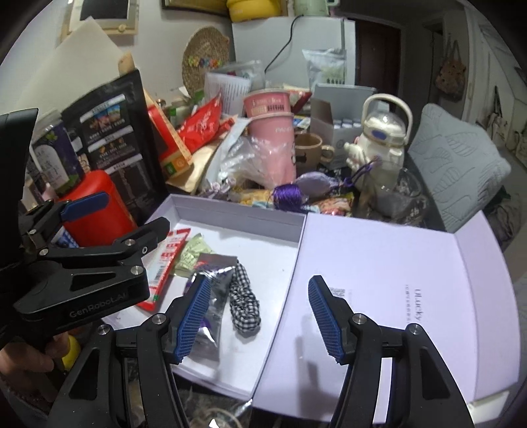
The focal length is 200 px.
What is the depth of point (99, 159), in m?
0.234
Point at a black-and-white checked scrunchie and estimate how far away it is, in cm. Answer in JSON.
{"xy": [244, 302], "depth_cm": 21.2}
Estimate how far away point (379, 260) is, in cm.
18.4
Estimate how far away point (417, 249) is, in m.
0.182
